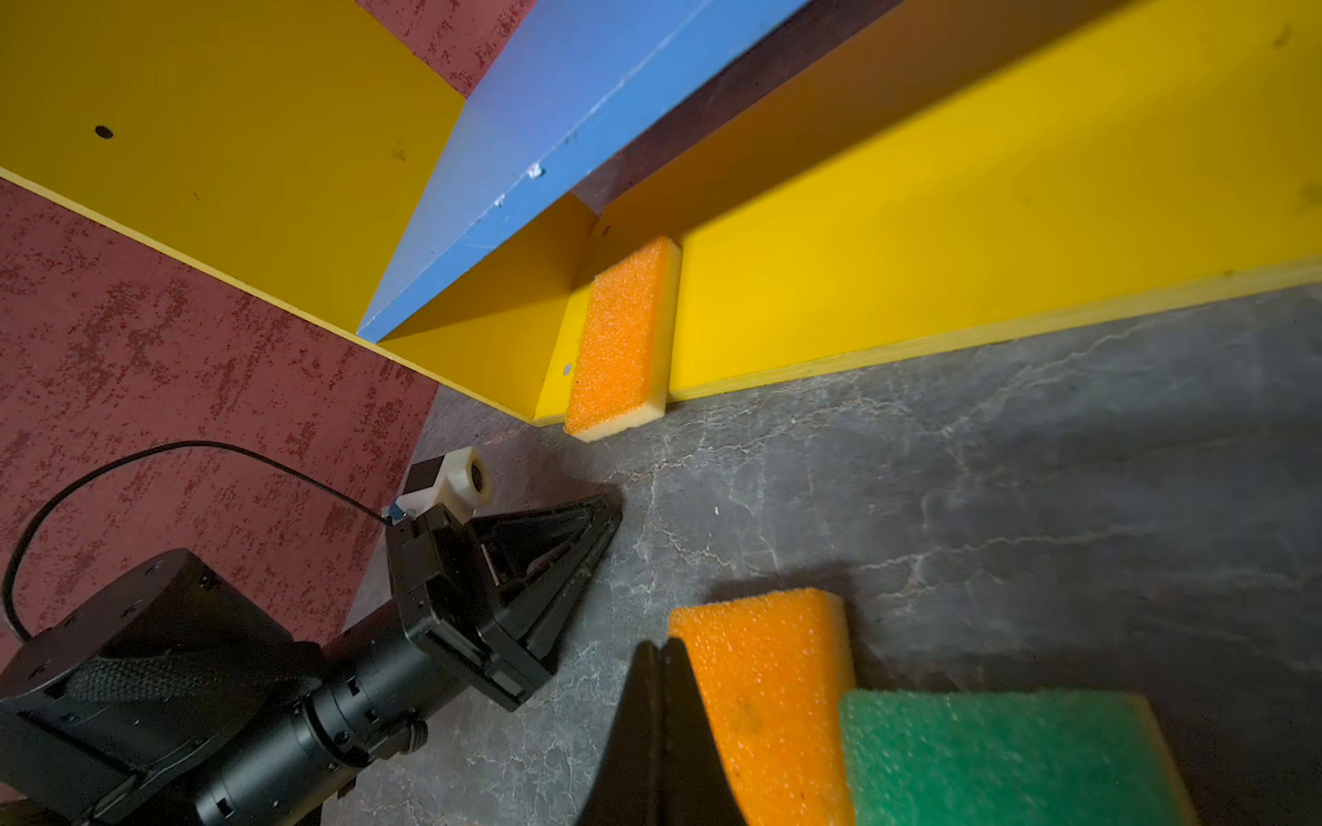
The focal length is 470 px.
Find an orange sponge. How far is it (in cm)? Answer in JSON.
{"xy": [622, 368], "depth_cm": 27.0}
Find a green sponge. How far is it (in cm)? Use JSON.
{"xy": [1057, 758], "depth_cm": 10.7}
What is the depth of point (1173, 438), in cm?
12.6
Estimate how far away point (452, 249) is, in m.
0.186
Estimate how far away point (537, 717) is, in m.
0.256
